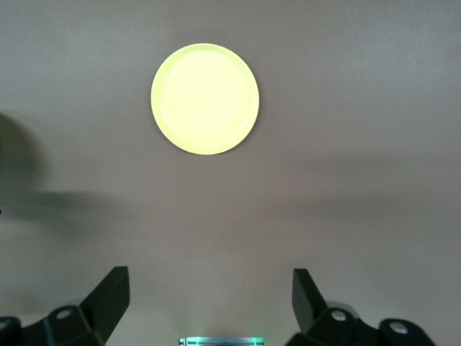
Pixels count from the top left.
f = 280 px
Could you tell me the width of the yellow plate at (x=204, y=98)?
About 18.7 centimetres.
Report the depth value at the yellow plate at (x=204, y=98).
About 48.9 centimetres.
